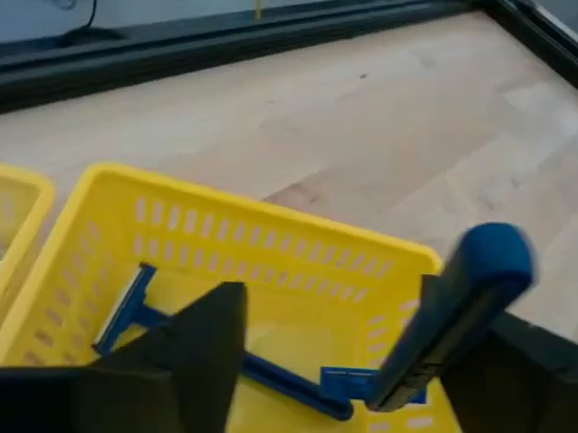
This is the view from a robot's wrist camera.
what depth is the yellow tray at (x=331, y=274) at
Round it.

Around 19 cm.

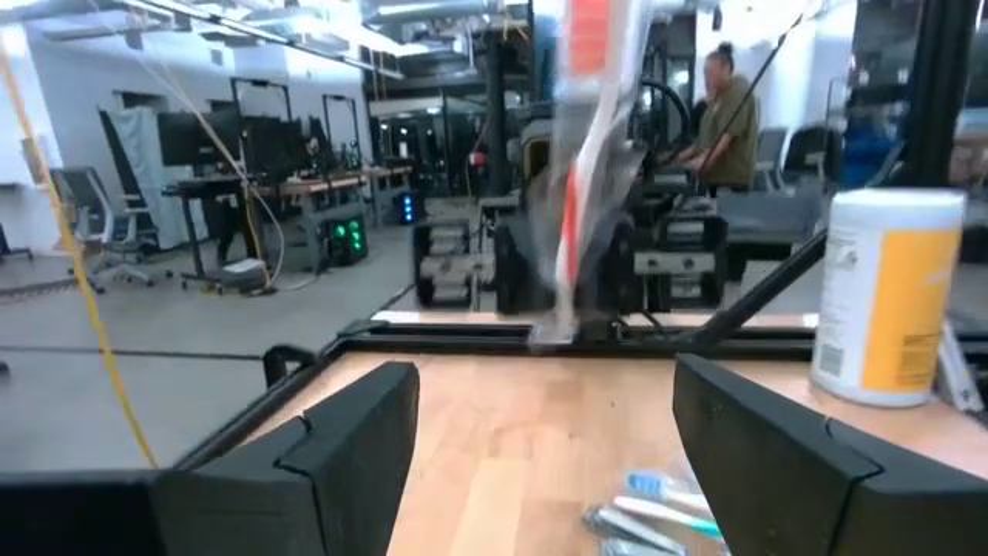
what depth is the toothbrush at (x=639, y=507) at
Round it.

Around 38 cm.

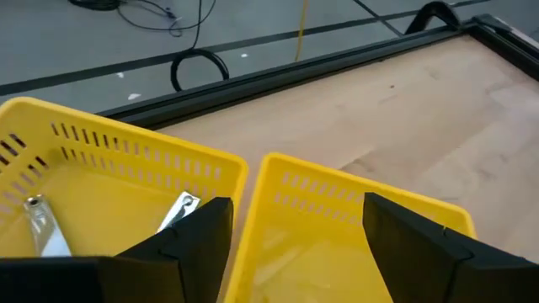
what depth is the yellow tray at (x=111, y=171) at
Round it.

Around 20 cm.

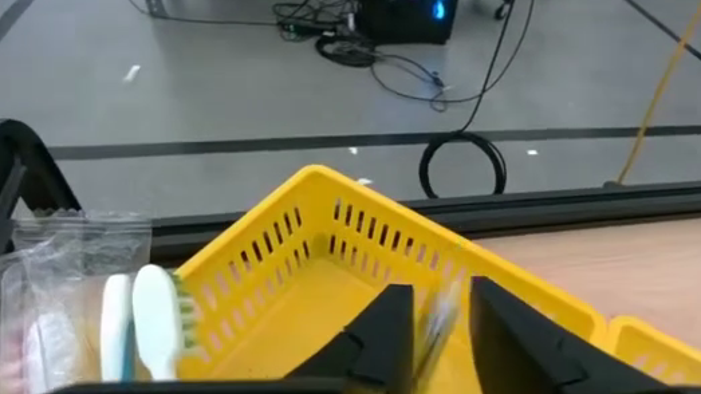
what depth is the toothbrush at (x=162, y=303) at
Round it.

Around 14 cm.

